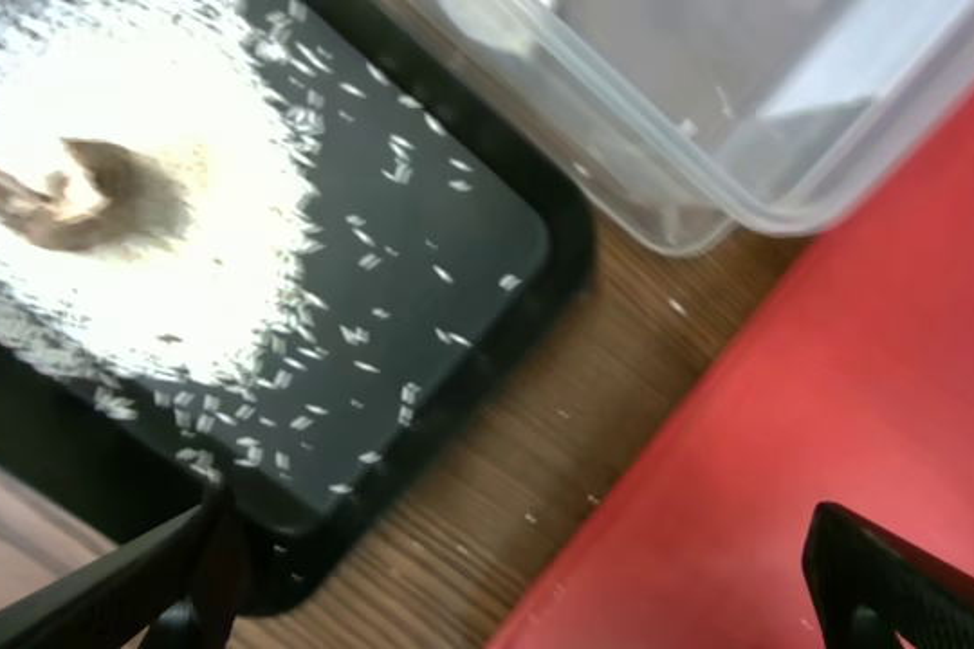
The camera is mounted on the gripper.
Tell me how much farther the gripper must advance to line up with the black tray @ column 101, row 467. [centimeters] 9
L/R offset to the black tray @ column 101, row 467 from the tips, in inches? 6 to the left
